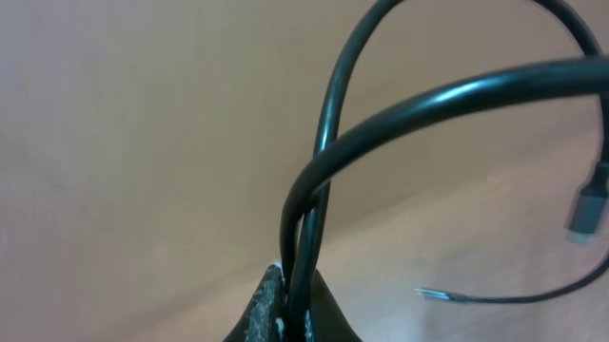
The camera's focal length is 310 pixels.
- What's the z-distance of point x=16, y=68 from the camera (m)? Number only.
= 0.208
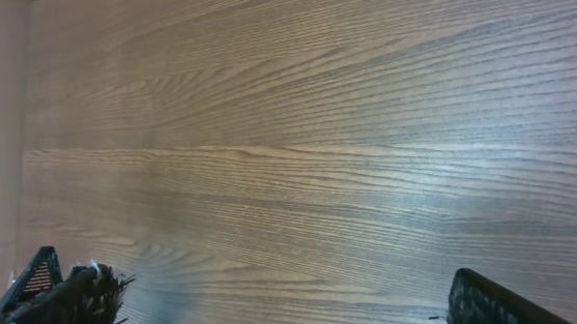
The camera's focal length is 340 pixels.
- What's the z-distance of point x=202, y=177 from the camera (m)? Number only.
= 0.516
